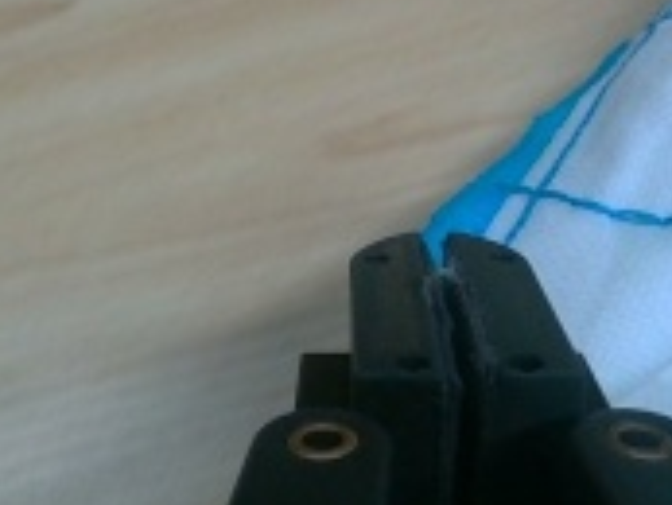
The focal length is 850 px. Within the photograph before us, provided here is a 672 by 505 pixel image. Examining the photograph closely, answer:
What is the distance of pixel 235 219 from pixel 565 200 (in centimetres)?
5.7

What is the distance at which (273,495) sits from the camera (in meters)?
0.066

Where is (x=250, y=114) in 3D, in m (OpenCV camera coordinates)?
(-0.016, -0.026, 0.164)

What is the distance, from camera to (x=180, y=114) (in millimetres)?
163

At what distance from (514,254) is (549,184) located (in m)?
0.045

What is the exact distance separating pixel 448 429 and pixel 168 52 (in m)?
0.115

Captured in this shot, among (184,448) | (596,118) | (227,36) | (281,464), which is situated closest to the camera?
(281,464)

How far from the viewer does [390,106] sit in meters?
0.166

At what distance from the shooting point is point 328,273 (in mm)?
146

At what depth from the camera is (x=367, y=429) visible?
0.075 m

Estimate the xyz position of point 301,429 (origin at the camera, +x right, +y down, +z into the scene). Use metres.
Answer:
(-0.003, 0.016, 0.075)

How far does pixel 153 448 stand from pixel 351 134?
70mm

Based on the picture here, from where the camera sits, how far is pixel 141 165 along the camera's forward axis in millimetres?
156

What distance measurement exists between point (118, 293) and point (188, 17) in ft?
0.215

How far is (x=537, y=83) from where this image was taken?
172 millimetres

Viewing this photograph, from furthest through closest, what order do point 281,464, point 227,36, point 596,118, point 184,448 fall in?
point 227,36 > point 596,118 > point 184,448 > point 281,464

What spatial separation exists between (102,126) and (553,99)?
0.289 ft

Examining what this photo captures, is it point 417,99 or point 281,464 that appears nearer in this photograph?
point 281,464

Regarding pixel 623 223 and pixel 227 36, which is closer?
pixel 623 223

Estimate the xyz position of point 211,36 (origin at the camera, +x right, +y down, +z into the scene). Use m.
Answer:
(-0.025, -0.044, 0.174)

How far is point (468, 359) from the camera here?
8.6 cm

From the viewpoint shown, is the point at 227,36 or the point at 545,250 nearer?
the point at 545,250

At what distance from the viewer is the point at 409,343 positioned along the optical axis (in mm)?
85
